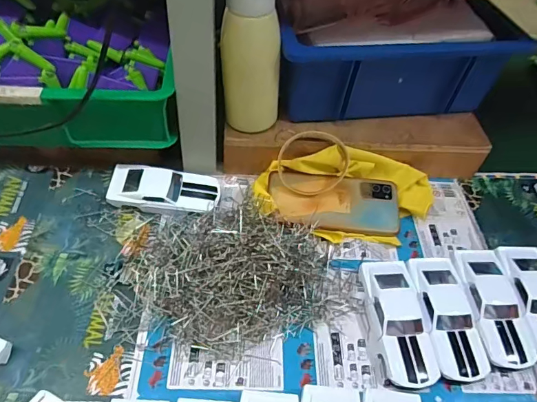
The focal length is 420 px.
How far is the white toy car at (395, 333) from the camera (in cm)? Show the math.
Edges: (380, 262), (410, 389)
Physical size parallel to the image plane ≈ 13.6 cm
Apparent size = √((410 − 380)² + (389 − 262)²) = 130 px
Distance from the camera = focal length × physical size / apparent size = 420 × 13.6 / 130 = 43.9 cm
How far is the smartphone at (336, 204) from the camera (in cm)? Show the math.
Edges: (271, 196), (398, 209)
Physical size parallel to the image plane ≈ 16.0 cm
Apparent size = √((398 − 271)² + (209 − 196)²) = 128 px
Distance from the camera = focal length × physical size / apparent size = 420 × 16.0 / 128 = 52.5 cm
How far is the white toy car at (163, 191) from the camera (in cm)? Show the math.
Edges: (109, 183), (220, 199)
Physical size parallel to the image plane ≈ 13.6 cm
Apparent size = √((220 − 109)² + (199 − 183)²) = 112 px
Distance from the camera = focal length × physical size / apparent size = 420 × 13.6 / 112 = 51.0 cm
